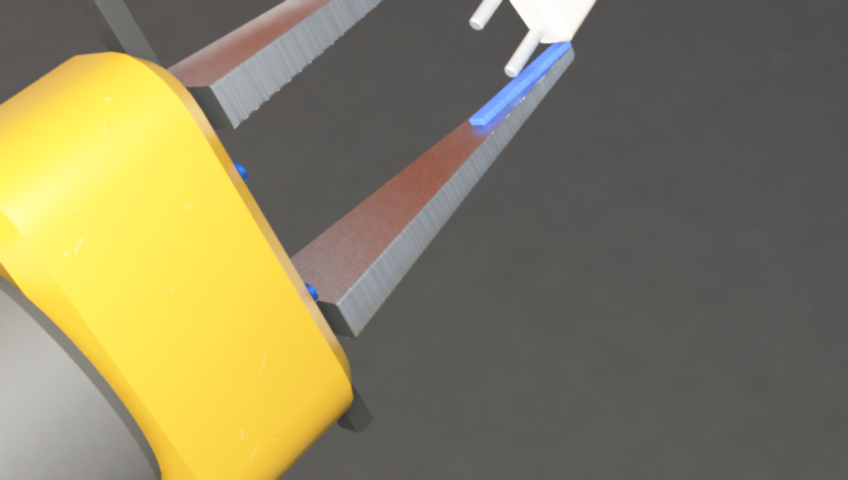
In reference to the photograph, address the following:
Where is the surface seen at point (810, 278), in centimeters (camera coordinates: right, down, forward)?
(52.7, 5.2, 154.9)

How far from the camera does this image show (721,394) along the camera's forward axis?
1448mm

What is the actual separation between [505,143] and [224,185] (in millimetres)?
103

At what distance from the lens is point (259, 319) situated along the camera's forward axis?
0.247 m

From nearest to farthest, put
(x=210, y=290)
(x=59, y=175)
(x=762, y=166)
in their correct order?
(x=59, y=175) → (x=210, y=290) → (x=762, y=166)

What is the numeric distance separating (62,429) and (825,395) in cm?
136.7

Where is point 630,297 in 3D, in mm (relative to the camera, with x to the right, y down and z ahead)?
(281, 78, 1547)

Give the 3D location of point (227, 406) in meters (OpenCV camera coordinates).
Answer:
(-0.042, 0.036, 0.243)

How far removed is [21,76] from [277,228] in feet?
1.870

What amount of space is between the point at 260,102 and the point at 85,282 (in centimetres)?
5.9

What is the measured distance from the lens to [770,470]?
1.381m

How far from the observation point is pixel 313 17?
0.265 meters

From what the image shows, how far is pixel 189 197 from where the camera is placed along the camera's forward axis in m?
0.233

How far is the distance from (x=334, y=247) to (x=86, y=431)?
0.099 meters

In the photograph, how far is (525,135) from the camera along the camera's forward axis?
1740 millimetres

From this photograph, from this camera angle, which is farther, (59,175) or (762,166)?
(762,166)

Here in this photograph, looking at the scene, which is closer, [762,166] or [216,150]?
[216,150]

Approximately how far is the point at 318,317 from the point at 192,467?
0.146ft

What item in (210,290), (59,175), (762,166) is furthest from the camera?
(762,166)

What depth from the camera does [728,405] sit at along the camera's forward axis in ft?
4.719

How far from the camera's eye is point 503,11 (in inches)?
75.38

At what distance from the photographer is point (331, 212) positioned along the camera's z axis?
5.477 feet

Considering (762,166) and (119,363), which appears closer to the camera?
(119,363)
